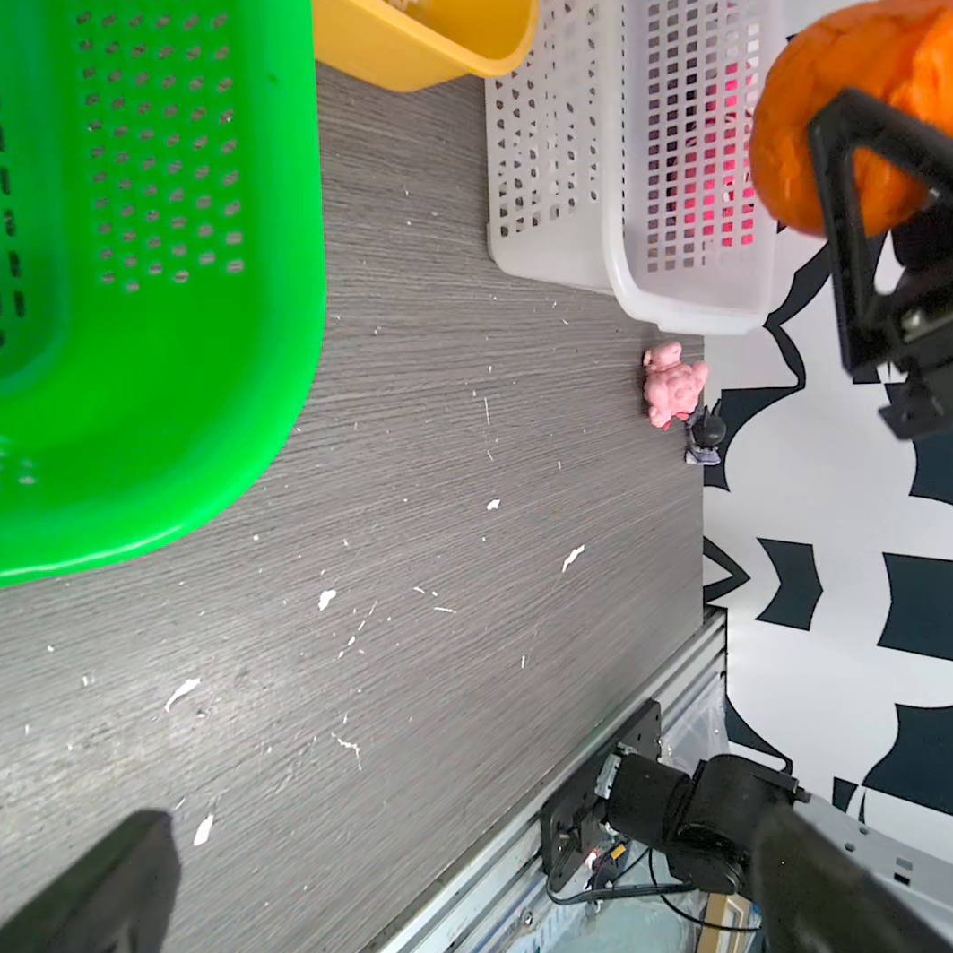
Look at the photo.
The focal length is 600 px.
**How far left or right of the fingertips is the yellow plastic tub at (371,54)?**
0.033 meters left

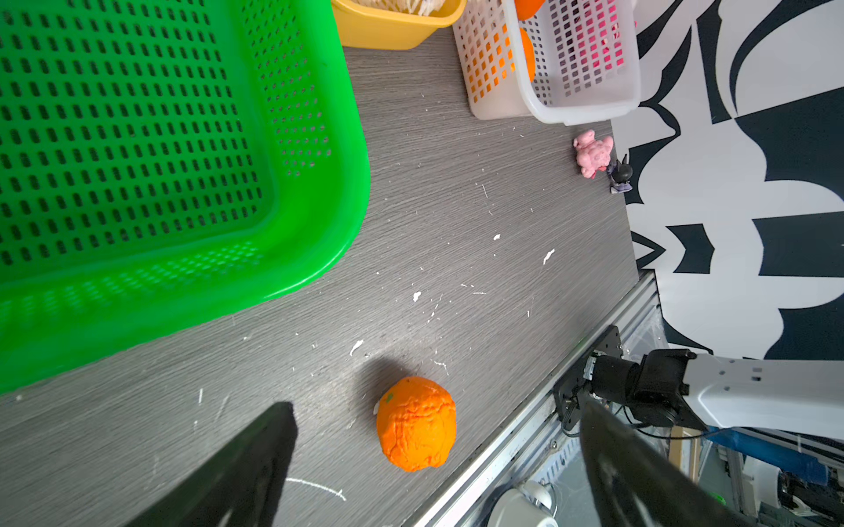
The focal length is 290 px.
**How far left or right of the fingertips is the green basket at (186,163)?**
0.165 meters left

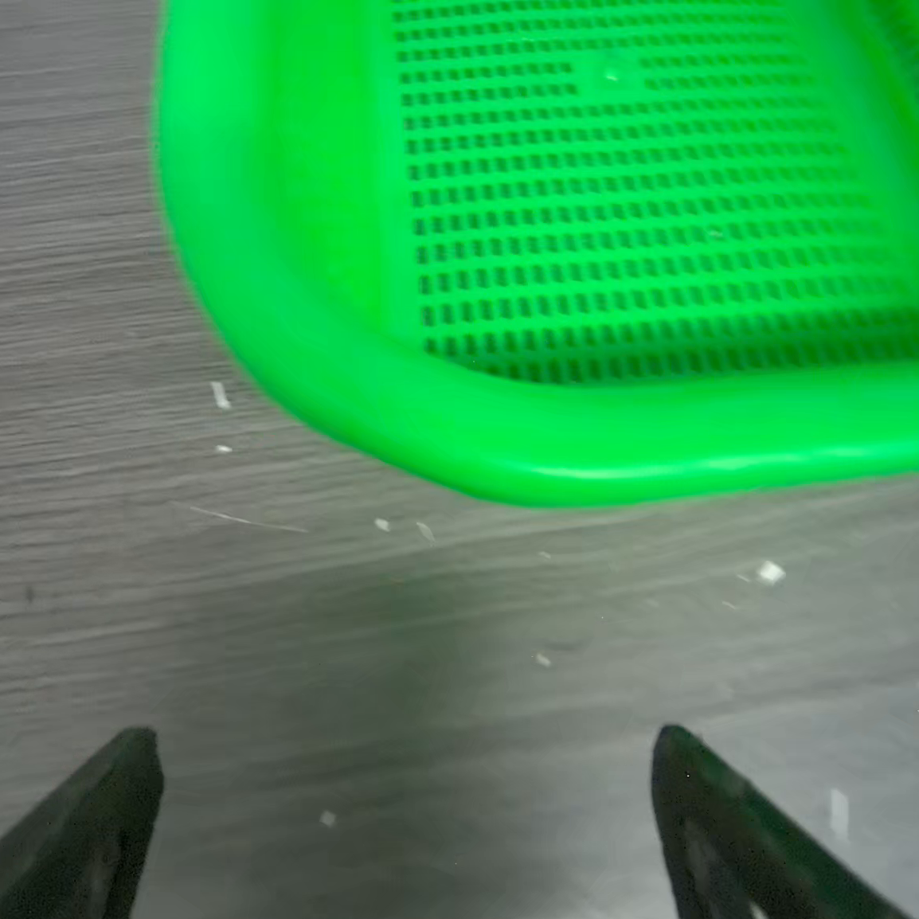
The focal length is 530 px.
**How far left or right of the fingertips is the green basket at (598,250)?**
0.071 meters right

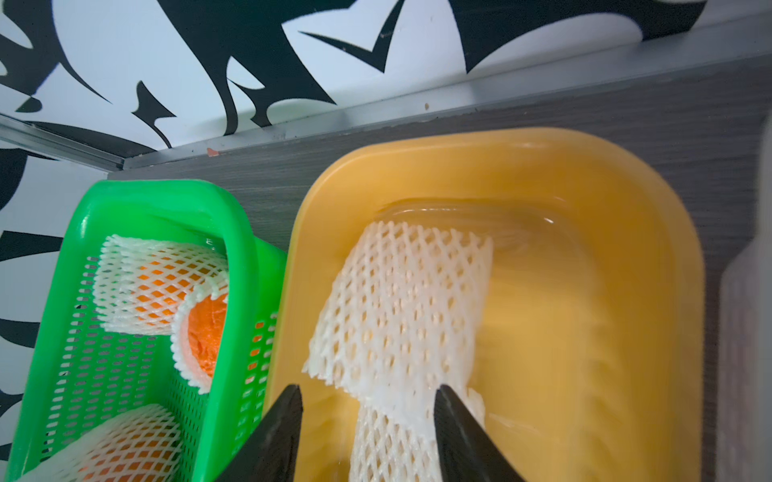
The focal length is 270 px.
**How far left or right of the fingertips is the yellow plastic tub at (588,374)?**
0.106 meters right

